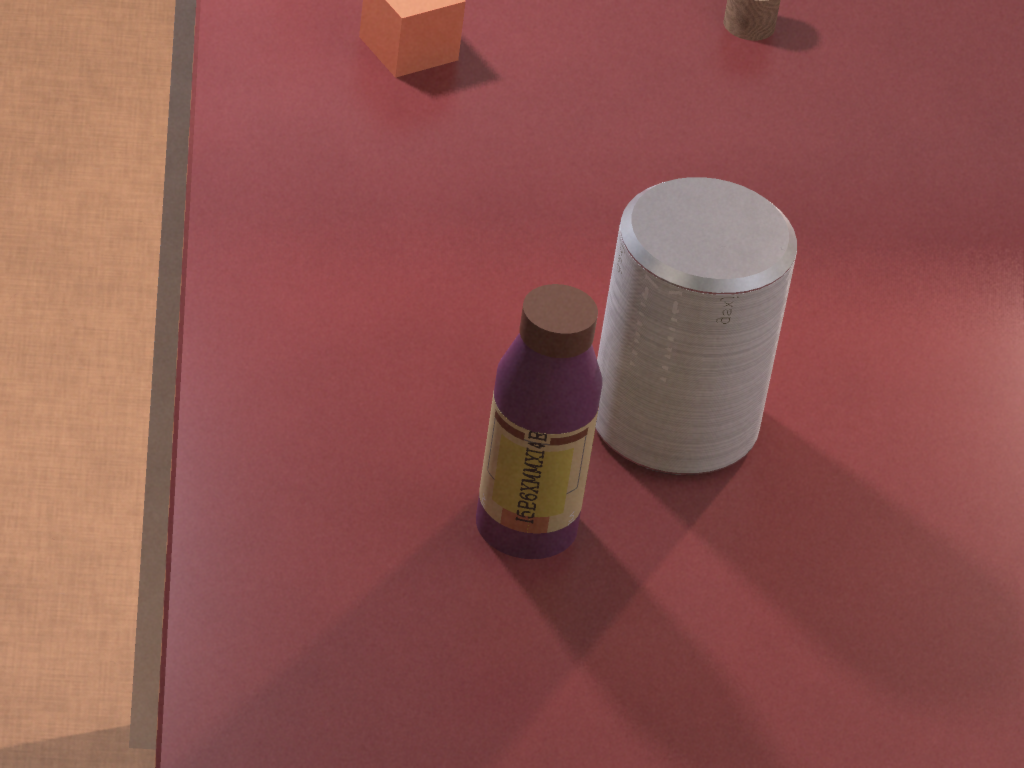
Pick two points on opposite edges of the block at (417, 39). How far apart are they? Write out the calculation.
True span ~ 4.9 cm
Edge pixels: (361, 39), (460, 39)
Span in pixels = 460 - 361 = 99 px
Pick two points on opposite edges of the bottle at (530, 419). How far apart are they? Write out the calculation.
True span ~ 4.3 cm
Edge pixels: (490, 413), (594, 429)
Span in pixels = sqrt((594 - 490)**2 + (429 - 413)**2) = 105 px
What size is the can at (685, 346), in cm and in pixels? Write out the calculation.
True span ~ 12.6 cm
Edge pixels: (659, 471), (720, 180)
Span in pixels = sqrt((720 - 659)**2 + (471 - 180)**2) = 297 px
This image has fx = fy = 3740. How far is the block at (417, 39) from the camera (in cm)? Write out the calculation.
Depth = focal length * true span / span in pixels = 3740 * 4.9 / 99 = 185.1 cm
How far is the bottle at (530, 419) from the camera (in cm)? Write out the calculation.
Depth = focal length * true span / span in pixels = 3740 * 4.3 / 105 = 153.2 cm
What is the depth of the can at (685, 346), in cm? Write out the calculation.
Depth = focal length * true span / span in pixels = 3740 * 12.6 / 297 = 158.7 cm
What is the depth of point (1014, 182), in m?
1.774
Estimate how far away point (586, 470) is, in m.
1.532
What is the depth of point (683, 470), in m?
1.588
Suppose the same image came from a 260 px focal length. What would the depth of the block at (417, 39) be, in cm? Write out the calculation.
Depth = focal length * true span / span in pixels = 260 * 4.9 / 99 = 12.9 cm
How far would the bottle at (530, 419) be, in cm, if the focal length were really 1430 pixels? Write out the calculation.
Depth = focal length * true span / span in pixels = 1430 * 4.3 / 105 = 58.6 cm
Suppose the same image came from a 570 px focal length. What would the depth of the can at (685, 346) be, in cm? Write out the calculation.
Depth = focal length * true span / span in pixels = 570 * 12.6 / 297 = 24.2 cm
